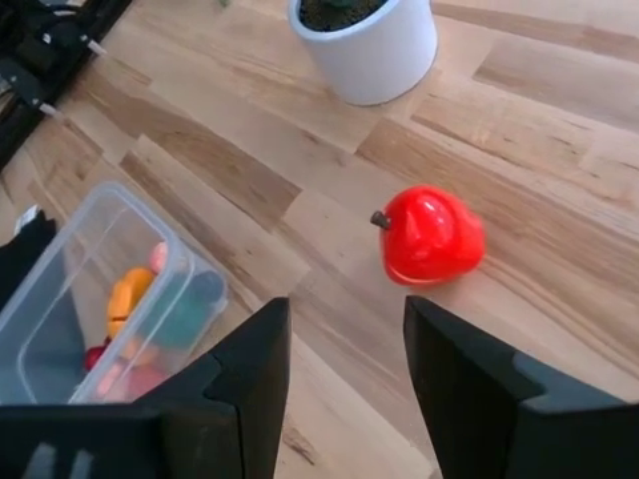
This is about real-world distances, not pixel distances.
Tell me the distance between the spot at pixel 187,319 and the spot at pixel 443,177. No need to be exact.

8 inches

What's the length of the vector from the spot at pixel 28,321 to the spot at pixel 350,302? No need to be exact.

10 inches

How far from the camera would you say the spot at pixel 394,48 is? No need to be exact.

12 inches

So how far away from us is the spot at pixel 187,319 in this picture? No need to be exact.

12 inches

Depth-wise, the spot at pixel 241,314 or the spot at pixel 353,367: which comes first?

the spot at pixel 353,367

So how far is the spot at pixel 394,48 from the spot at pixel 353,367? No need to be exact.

9 inches

